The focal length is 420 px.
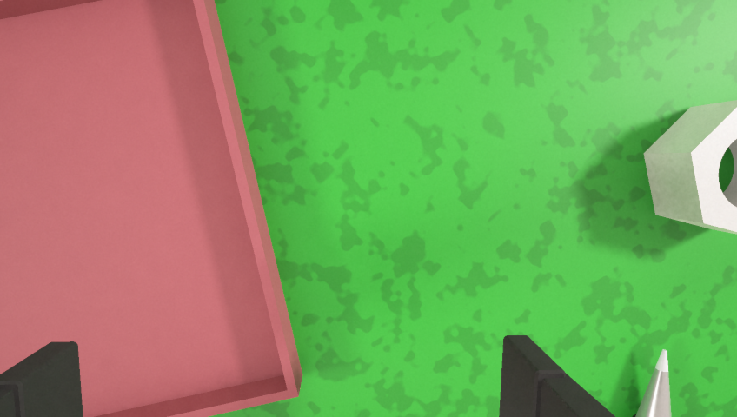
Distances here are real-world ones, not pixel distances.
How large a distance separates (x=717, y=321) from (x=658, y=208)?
0.166ft

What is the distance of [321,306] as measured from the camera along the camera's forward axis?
0.146m

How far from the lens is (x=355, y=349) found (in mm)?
149

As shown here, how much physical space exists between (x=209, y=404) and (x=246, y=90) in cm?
10.2

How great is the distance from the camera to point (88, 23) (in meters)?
0.129

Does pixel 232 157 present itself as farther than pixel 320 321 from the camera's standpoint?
No

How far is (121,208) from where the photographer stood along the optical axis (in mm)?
136

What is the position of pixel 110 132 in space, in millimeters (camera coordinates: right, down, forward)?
(-81, -24, 133)

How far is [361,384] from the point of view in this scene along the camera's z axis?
15.0 centimetres

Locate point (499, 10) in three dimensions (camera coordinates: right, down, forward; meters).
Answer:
(0.043, -0.065, 0.138)

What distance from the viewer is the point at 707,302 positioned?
15.4 centimetres

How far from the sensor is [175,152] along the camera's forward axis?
13.4cm

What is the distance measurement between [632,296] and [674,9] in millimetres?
99

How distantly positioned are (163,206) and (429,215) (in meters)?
0.088

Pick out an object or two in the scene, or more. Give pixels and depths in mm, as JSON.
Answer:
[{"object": "tray", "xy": [136, 210], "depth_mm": 136}, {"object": "nut", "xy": [695, 168], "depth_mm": 127}]

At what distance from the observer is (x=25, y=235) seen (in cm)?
13.5
